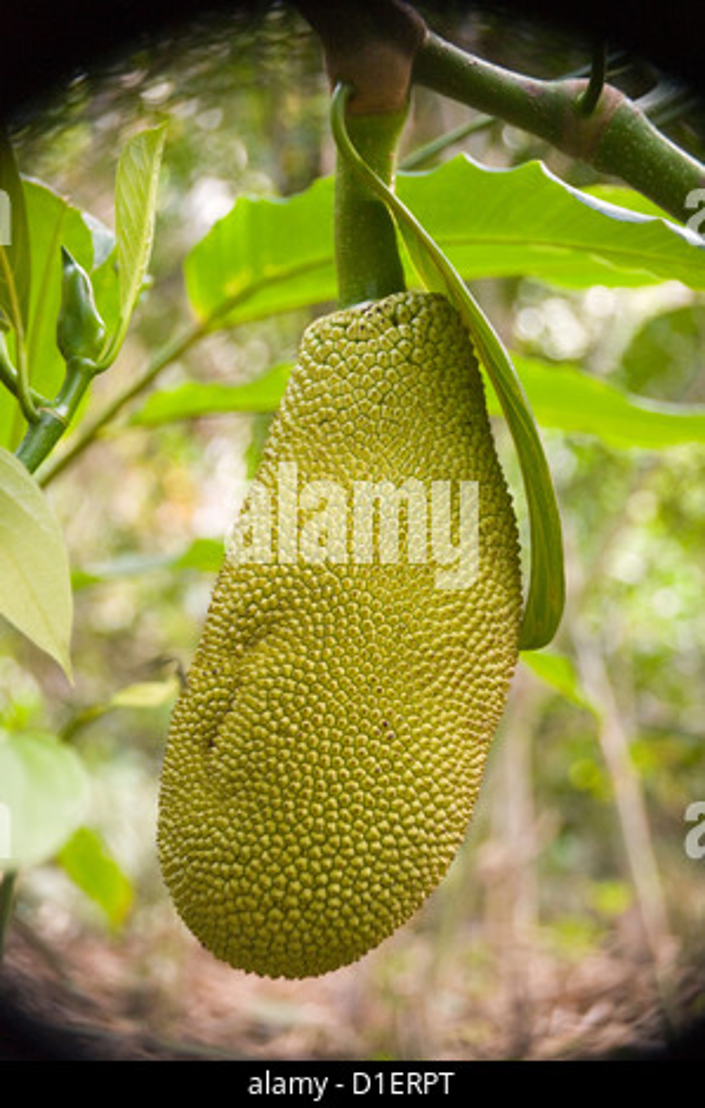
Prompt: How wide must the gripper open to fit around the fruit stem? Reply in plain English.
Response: From the image, the width of the fruit stem is estimated at 1.1 inches.

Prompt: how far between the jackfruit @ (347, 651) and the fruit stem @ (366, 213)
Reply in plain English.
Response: The jackfruit @ (347, 651) and the fruit stem @ (366, 213) sit about 8.5 inches from each other.

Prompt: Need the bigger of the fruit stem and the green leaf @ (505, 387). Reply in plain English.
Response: Looking at the fruit stem and the green leaf @ (505, 387), the one that is larger in reality is the green leaf.

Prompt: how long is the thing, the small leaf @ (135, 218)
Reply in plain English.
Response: In real life, the small leaf @ (135, 218) is about 4.0 inches long.

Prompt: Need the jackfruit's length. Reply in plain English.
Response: The maximum extent of the jackfruit is roughly 12.3 inches.

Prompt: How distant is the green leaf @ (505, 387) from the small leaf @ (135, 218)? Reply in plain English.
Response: Measured point to point, the small leaf @ (135, 218) and the green leaf @ (505, 387) are 7.3 inches apart.

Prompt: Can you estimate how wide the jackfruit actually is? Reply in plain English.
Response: For the jackfruit, the width is 5.5 inches.

